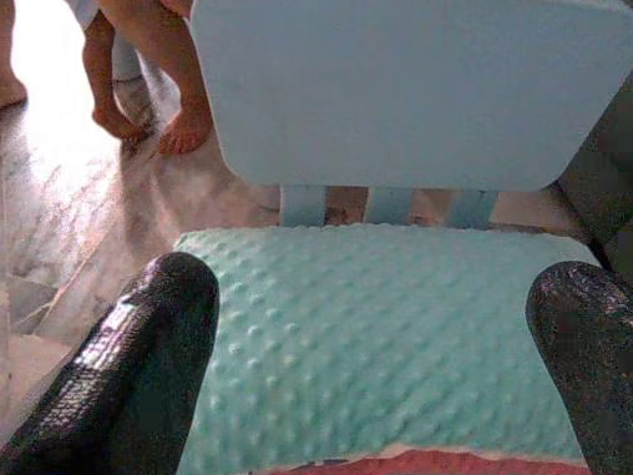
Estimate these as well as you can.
What depth would a depth sensor at the camera report for the point at x=431, y=57?
=> It's 41.8 centimetres away.
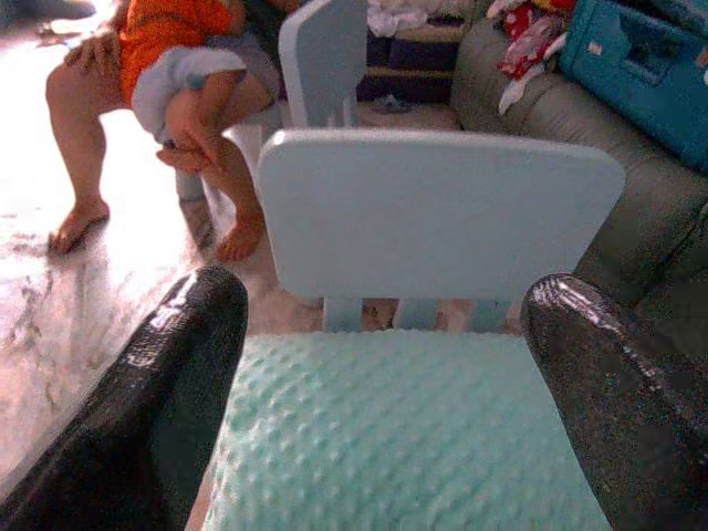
What depth would a depth sensor at the camera report for the point at x=183, y=136?
=> It's 94.8 centimetres away.
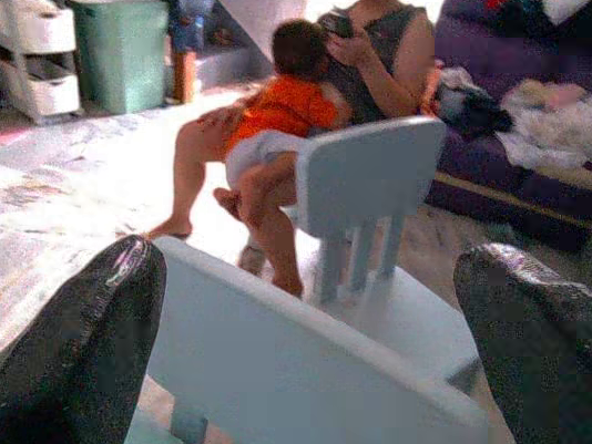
What depth would a depth sensor at the camera report for the point at x=266, y=199?
=> It's 108.3 centimetres away.
